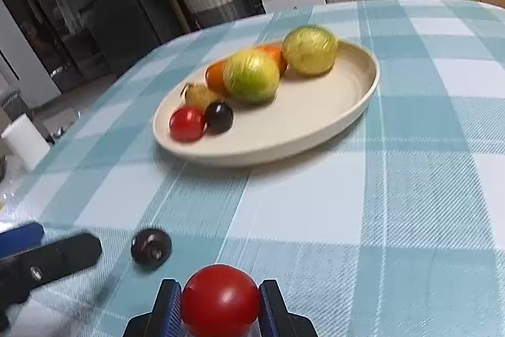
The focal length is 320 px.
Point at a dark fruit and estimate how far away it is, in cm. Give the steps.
Pixel: (219, 116)
Edges: (219, 101), (219, 133)
Span in the image = 133 − 101 = 32 px
True span ≈ 2.6 cm
Distance = focal length × true span / span in the image = 320 × 2.6 / 32 = 26.0 cm
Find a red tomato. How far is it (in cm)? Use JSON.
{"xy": [219, 300], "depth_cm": 11.2}
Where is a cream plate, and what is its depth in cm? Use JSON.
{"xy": [308, 109], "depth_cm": 24.1}
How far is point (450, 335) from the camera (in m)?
0.102
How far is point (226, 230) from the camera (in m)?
0.192
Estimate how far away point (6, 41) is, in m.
2.264
